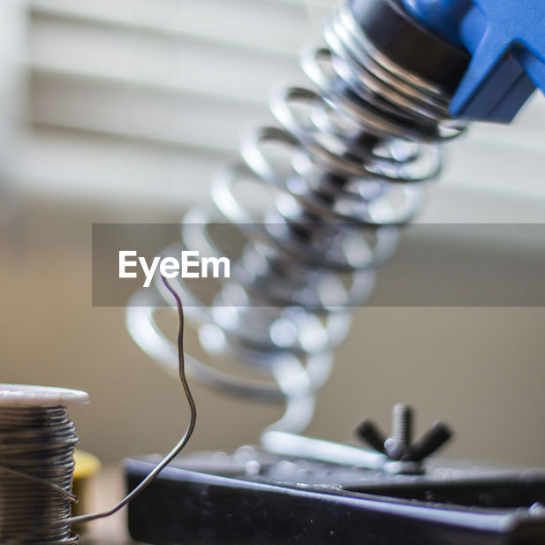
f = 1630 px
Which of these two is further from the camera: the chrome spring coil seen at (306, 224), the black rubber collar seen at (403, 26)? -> Probably the chrome spring coil.
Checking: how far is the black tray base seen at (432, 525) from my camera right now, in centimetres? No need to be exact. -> Roughly 34 centimetres.
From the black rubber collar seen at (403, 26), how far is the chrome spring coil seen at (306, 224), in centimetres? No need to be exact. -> approx 8 centimetres
